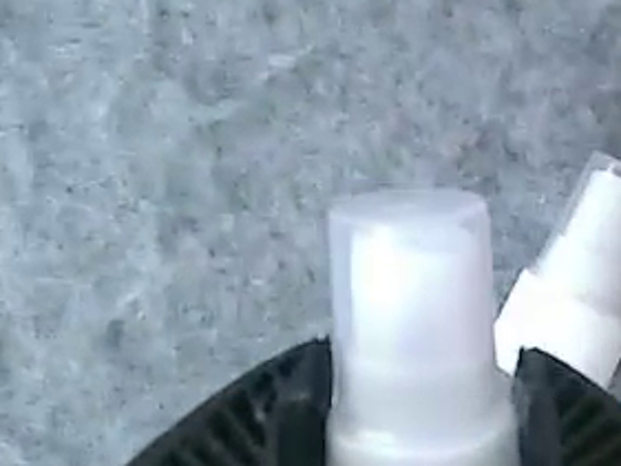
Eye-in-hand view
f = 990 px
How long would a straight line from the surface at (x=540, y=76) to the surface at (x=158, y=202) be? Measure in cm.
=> 8.5 centimetres
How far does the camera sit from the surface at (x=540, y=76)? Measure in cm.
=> 19.4 centimetres
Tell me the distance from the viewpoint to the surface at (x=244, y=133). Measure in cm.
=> 21.3 centimetres
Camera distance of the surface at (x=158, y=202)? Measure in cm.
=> 21.9 centimetres
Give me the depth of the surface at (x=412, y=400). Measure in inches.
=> 4.7 inches
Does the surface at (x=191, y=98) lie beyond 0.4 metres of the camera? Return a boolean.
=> false
